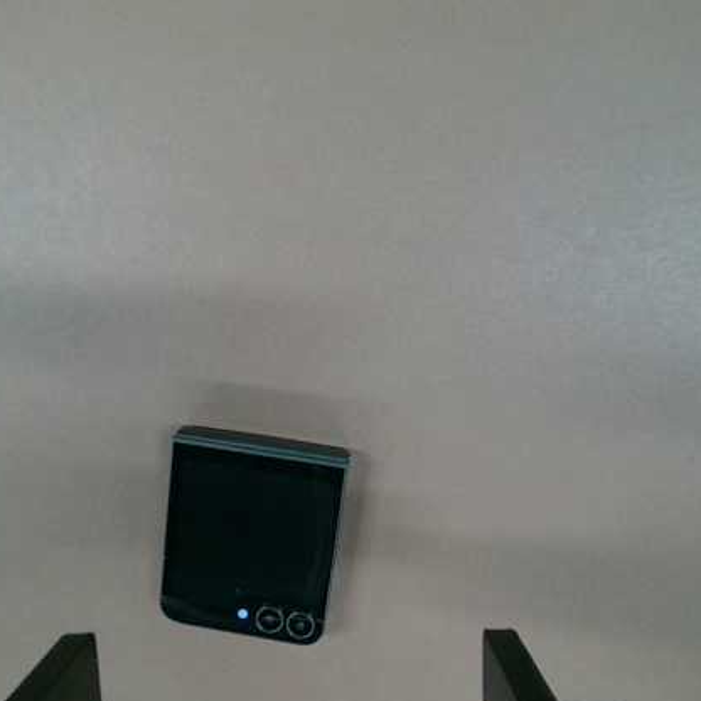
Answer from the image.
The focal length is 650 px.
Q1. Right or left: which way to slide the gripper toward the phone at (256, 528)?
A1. left

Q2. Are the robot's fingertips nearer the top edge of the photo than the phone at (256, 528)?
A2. no

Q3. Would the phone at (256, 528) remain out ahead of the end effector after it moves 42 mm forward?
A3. yes

